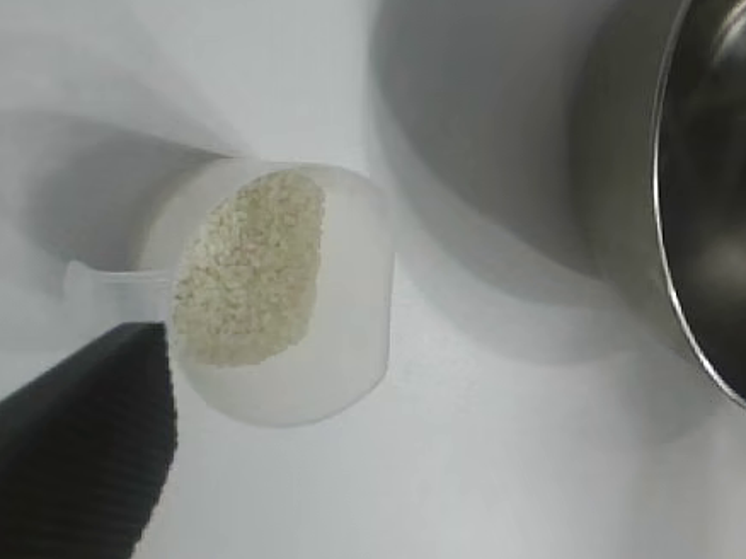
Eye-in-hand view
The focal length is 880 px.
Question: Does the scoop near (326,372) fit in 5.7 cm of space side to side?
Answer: no

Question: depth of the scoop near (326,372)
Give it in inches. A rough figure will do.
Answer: approx. 11 in

